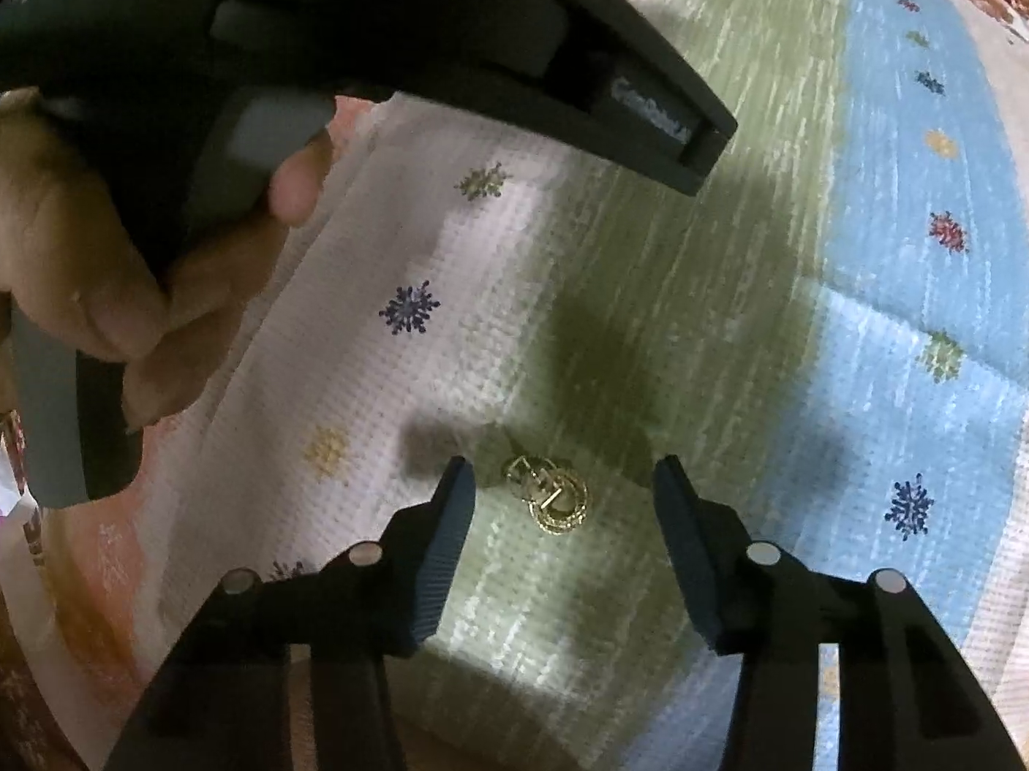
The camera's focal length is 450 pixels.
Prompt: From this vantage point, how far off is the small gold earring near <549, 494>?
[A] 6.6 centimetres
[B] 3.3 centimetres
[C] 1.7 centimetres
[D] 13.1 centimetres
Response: D

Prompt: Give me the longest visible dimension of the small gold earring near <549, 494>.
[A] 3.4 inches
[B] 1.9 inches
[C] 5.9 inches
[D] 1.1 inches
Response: D

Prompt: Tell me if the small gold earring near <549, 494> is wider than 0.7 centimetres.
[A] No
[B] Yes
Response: B

